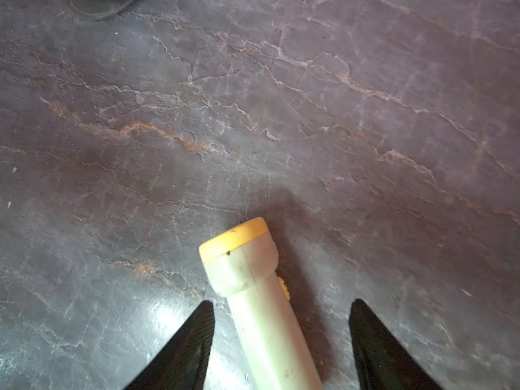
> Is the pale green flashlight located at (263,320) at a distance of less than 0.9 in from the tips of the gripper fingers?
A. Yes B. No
B
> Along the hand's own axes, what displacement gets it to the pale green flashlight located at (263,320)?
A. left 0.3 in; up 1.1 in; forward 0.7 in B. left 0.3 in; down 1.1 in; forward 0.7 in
B
